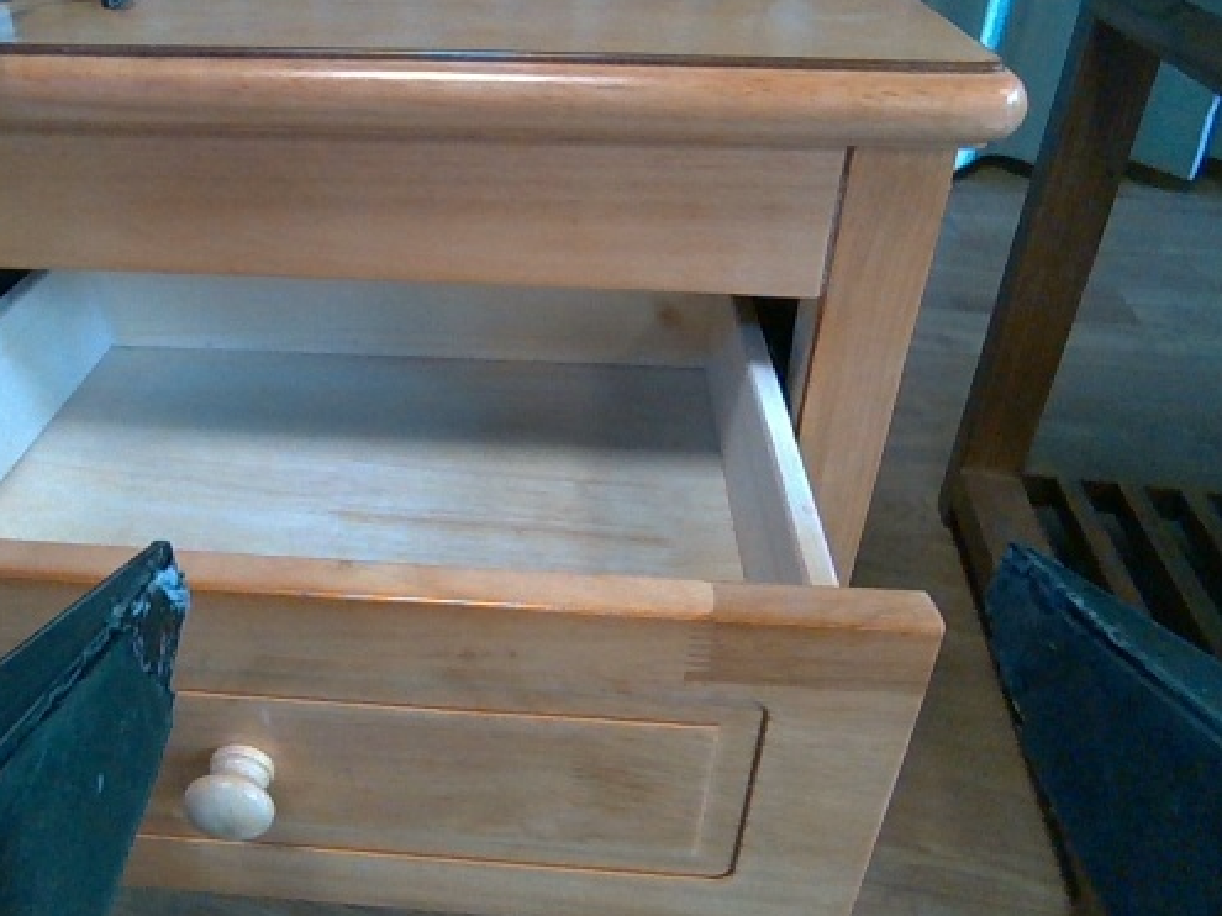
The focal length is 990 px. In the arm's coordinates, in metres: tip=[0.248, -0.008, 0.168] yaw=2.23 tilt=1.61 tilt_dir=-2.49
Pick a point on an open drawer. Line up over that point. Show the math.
Open drawer: at (440, 598)
Where the gripper would land: below the picture
Offset right in the picture ~ -0.022 m
Offset up in the picture ~ 0.109 m
Picture right, in the arm's axes = (cos(yaw), sin(yaw)) = (cos(2.23), sin(2.23)) = (-0.612, 0.790)
Picture up, in the arm's axes = (-sin(yaw), cos(yaw)) = (-0.790, -0.612)
Move = offset right * picture right + offset up * picture up = -0.022 * (-0.612, 0.790) + 0.109 * (-0.790, -0.612) = (-0.073, -0.084) m
Goal = tip + move = (0.248, -0.008) + (-0.073, -0.084) = (0.175, -0.092) m
Length of the move = sqrt((-0.073)**2 + (-0.084)**2) = 0.111 m
Lined up to begin with (within 0.02 m)? 0.111 >= 0.02, so no
